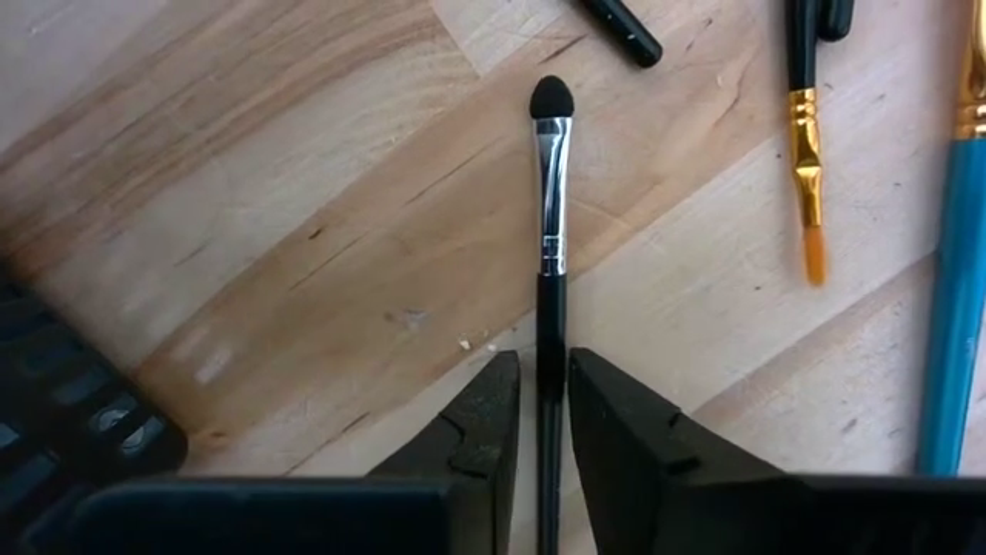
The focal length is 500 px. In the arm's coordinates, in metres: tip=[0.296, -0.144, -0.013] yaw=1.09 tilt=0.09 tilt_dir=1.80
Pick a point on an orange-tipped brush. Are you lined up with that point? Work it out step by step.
Orange-tipped brush: pixel (804, 139)
Where the gripper would land: (543, 369)
Offset right in the image ≈ 0.051 m
Offset up in the image ≈ 0.048 m
Image right, in the arm's axes = (cos(yaw), sin(yaw)) = (cos(1.09), sin(1.09)) = (0.462, 0.887)
Image up, in the arm's axes = (-sin(yaw), cos(yaw)) = (-0.887, 0.462)
Move = offset right · image right + offset up · image up = 0.051 · (0.462, 0.887) + 0.048 · (-0.887, 0.462) = (-0.019, 0.067) m
Goal = tip + move = (0.296, -0.144) + (-0.019, 0.067) = (0.277, -0.077) m
Distance to move = √((-0.019)² + 0.067²) = 0.070 m
Lined up (within 0.02 m)? 0.070 ≥ 0.02, so no
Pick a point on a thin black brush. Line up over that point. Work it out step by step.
Thin black brush: pixel (547, 278)
Where the gripper would land: (543, 369)
Offset right in the image ≈ 0.001 m
Offset up in the image ≈ 0.021 m
Image right, in the arm's axes = (cos(yaw), sin(yaw)) = (cos(1.09), sin(1.09)) = (0.462, 0.887)
Image up, in the arm's axes = (-sin(yaw), cos(yaw)) = (-0.887, 0.462)
Move = offset right · image right + offset up · image up = 0.001 · (0.462, 0.887) + 0.021 · (-0.887, 0.462) = (-0.018, 0.011) m
Goal = tip + move = (0.296, -0.144) + (-0.018, 0.011) = (0.278, -0.133) m
Distance to move = √((-0.018)² + 0.011²) = 0.021 m
Already lined up (within 0.02 m)? 0.021 ≥ 0.02, so no
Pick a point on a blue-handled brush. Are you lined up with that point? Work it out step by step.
Blue-handled brush: pixel (955, 293)
Where the gripper would land: (543, 369)
Offset right in the image ≈ 0.088 m
Offset up in the image ≈ 0.017 m
Image right, in the arm's axes = (cos(yaw), sin(yaw)) = (cos(1.09), sin(1.09)) = (0.462, 0.887)
Image up, in the arm's axes = (-sin(yaw), cos(yaw)) = (-0.887, 0.462)
Move = offset right · image right + offset up · image up = 0.088 · (0.462, 0.887) + 0.017 · (-0.887, 0.462) = (0.026, 0.086) m
Goal = tip + move = (0.296, -0.144) + (0.026, 0.086) = (0.322, -0.058) m
Distance to move = √(0.026² + 0.086²) = 0.090 m
Lined up (within 0.02 m)? 0.090 ≥ 0.02, so no
